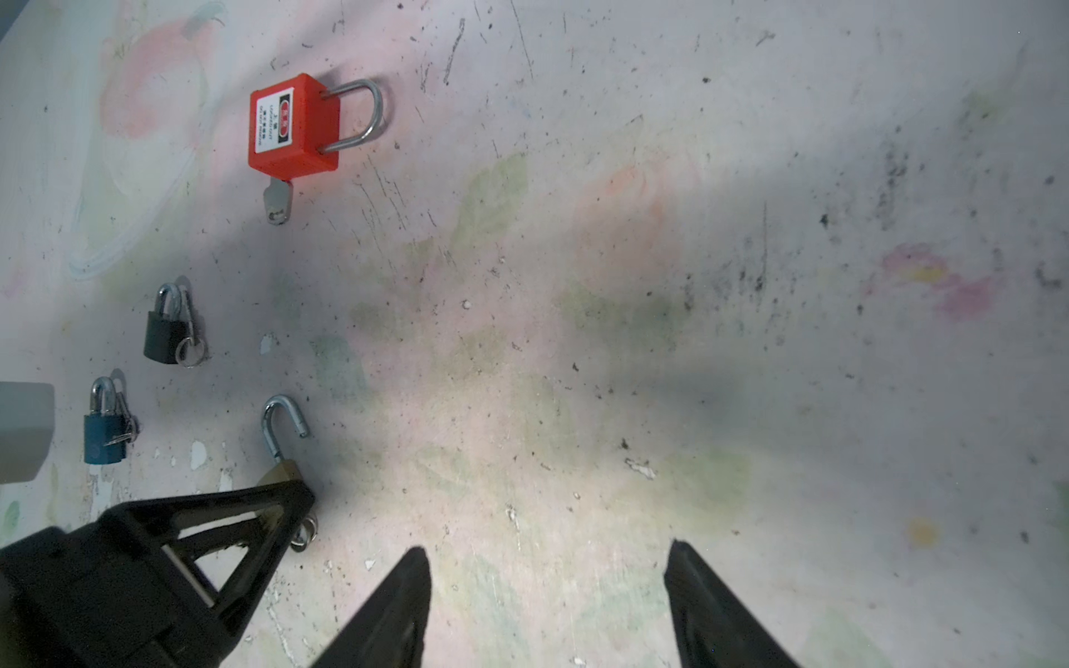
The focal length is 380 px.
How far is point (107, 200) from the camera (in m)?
0.312
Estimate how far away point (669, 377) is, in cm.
13.9
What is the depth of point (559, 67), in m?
0.156
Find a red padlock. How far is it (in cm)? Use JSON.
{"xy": [290, 127], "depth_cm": 19.1}
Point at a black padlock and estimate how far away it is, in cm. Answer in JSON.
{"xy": [165, 335], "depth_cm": 25.4}
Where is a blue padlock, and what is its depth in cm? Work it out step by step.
Pixel: (104, 440)
Endpoints: (110, 377), (110, 463)
Apparent size = 463 - 377 = 86 px
Actual size ~ 6.4 cm
Distance from the camera = focal length * actual size / apparent size = 380 * 6.4 / 86 = 28.3 cm
